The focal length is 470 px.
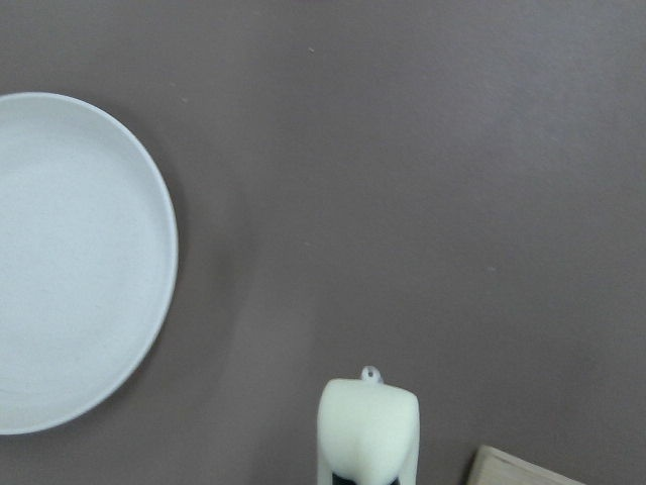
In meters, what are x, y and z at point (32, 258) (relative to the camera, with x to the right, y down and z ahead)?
(-0.187, 0.011, 0.299)

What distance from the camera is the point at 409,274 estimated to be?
27.6 cm

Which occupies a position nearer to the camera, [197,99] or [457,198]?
[457,198]

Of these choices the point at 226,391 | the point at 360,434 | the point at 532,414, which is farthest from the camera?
the point at 226,391

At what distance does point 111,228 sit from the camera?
0.296 metres

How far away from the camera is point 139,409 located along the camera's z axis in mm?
282

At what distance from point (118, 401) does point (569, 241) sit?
0.284m

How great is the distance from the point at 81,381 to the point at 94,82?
198mm

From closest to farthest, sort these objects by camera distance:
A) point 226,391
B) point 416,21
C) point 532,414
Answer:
point 532,414
point 226,391
point 416,21

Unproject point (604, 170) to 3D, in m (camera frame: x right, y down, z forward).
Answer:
(0.164, -0.041, 0.272)

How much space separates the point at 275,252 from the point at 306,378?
77 mm

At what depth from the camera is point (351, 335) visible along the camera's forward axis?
0.899 feet

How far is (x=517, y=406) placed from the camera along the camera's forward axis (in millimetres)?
258

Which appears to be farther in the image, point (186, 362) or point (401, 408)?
point (186, 362)

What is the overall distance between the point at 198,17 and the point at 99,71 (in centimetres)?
7.8

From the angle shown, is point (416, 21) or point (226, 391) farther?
point (416, 21)

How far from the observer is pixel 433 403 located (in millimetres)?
263

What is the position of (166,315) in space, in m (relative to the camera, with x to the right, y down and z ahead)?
(-0.098, 0.046, 0.289)

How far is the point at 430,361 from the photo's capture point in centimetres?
26.7

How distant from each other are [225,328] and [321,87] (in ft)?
0.537

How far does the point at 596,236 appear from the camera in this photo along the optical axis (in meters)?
0.267

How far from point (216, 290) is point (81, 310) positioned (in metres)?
0.086

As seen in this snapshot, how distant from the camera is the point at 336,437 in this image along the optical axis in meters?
0.145
